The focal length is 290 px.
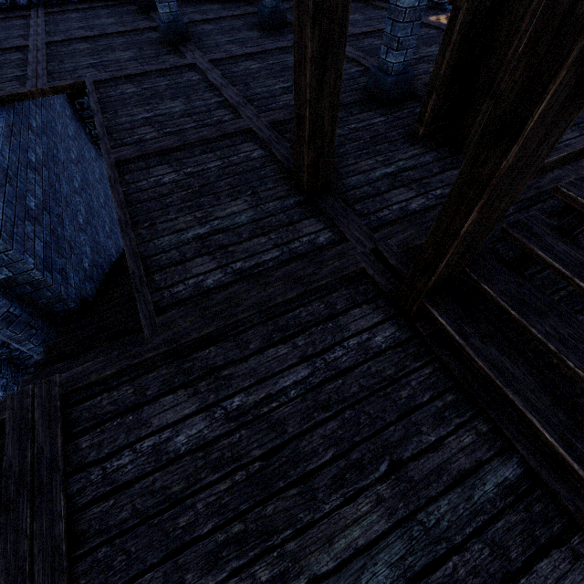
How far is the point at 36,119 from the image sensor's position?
659cm

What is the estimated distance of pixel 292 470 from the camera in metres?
1.86

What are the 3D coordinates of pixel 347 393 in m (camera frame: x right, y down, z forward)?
(0.40, 0.74, 2.13)

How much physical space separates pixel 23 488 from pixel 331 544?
74.6 inches

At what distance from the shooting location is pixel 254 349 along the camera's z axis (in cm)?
234

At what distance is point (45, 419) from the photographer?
6.64 feet

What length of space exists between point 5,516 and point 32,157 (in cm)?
625

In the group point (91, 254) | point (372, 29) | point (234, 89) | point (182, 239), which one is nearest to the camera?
point (182, 239)

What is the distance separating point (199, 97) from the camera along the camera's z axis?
16.6 feet

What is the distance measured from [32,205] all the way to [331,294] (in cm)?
517

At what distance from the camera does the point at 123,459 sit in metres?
1.91

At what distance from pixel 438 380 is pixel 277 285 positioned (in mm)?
1506

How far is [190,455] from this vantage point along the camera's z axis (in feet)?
6.28

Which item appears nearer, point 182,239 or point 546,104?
point 546,104

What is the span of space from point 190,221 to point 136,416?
203cm

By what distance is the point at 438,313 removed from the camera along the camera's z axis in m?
2.13

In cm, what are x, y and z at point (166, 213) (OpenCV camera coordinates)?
(-142, -88, 330)

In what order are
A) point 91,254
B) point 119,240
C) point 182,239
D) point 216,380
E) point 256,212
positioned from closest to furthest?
1. point 216,380
2. point 182,239
3. point 256,212
4. point 91,254
5. point 119,240

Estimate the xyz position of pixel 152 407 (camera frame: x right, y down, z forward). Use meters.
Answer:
(-1.00, 0.83, 2.09)

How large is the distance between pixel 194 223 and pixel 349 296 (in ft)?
6.11

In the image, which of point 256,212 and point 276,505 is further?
point 256,212

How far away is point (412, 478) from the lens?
72.0 inches

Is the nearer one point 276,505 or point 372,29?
point 276,505
